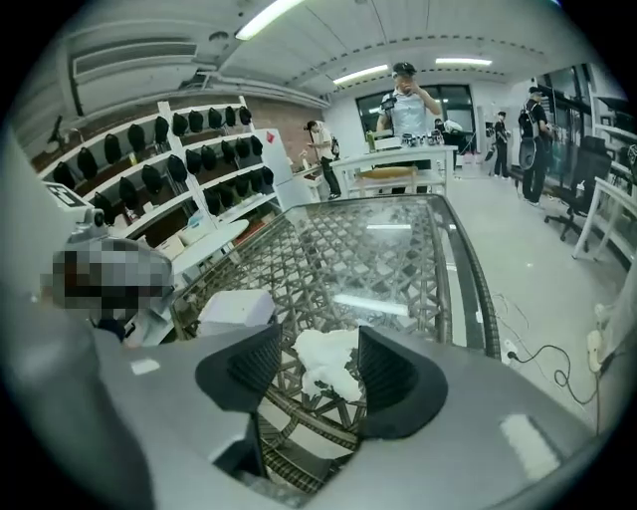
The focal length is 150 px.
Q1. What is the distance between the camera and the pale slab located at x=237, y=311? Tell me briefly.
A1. I'd estimate 176 mm.

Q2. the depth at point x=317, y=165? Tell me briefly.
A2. Its depth is about 2898 mm.

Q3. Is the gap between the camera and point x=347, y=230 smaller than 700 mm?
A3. Yes.

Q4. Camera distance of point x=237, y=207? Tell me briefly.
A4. About 1600 mm.

